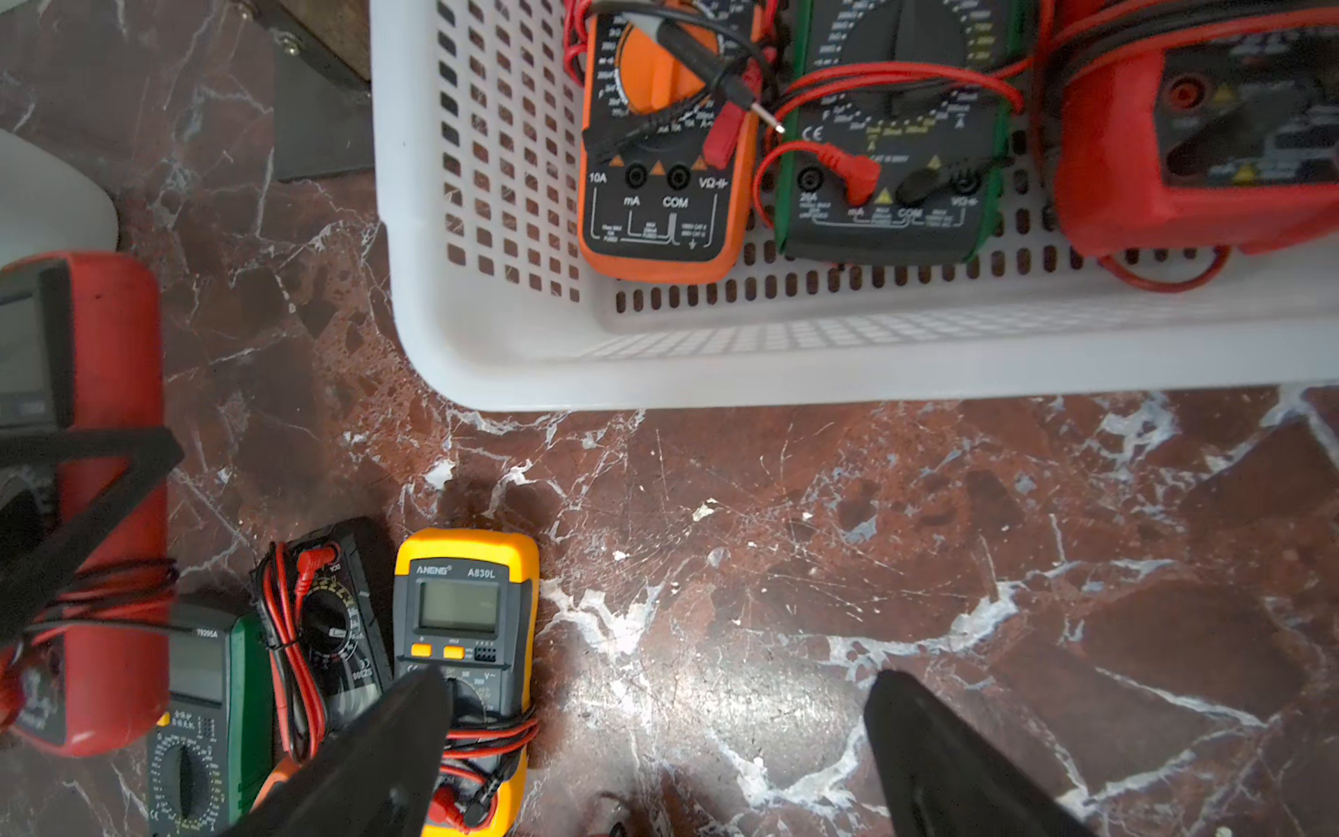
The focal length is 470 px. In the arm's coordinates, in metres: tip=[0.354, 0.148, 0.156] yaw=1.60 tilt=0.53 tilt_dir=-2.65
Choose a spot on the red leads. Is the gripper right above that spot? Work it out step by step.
Red leads: pixel (118, 610)
Where the gripper would land: (731, 529)
Offset right in the image ≈ -0.234 m
Offset up in the image ≈ -0.021 m
Image right, in the arm's axes = (cos(yaw), sin(yaw)) = (cos(1.60), sin(1.60)) = (-0.029, 1.000)
Image up, in the arm's axes = (-sin(yaw), cos(yaw)) = (-1.000, -0.029)
Move = offset right × image right + offset up × image up = -0.234 × (-0.029, 1.000) + (-0.021) × (-1.000, -0.029) = (0.028, -0.233) m
New position = tip + move = (0.354, 0.148) + (0.028, -0.233) = (0.382, -0.085) m
Length of the move = √(0.028² + (-0.233)²) = 0.235 m
Lined up (within 0.02 m)? 0.235 ≥ 0.02, so no
